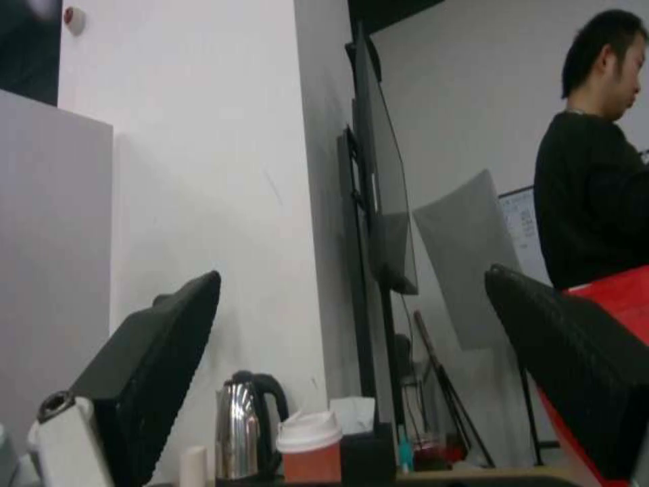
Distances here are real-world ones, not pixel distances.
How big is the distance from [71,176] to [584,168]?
1.754m

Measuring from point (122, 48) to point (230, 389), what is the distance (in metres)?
1.261

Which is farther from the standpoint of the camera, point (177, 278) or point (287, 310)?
point (177, 278)

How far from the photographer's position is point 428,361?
2.743 m

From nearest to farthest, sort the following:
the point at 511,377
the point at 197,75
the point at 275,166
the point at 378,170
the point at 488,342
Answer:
the point at 378,170 → the point at 275,166 → the point at 197,75 → the point at 488,342 → the point at 511,377

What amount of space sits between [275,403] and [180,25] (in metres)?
1.165

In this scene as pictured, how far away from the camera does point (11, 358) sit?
1.012 meters

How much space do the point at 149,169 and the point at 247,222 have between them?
0.495 m

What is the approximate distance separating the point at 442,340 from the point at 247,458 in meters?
2.584

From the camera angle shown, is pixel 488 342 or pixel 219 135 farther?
pixel 488 342

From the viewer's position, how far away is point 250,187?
1.095 m

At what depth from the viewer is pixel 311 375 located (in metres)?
0.947

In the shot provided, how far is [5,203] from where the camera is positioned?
1.061m

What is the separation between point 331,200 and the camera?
1.194m

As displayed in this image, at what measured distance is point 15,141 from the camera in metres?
1.106

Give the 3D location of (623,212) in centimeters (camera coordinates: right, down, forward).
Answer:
(81.8, -6.8, 88.8)

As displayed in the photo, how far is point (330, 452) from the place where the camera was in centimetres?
41.2

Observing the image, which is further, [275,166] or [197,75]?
[197,75]

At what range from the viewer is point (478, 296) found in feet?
5.682

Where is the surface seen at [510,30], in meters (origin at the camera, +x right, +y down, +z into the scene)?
(1.744, -1.517, 3.049)

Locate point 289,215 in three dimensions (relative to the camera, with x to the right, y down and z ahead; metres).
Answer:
(-0.115, -0.070, 1.032)

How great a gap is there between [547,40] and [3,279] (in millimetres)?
3868

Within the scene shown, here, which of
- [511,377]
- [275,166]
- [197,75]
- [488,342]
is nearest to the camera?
[275,166]
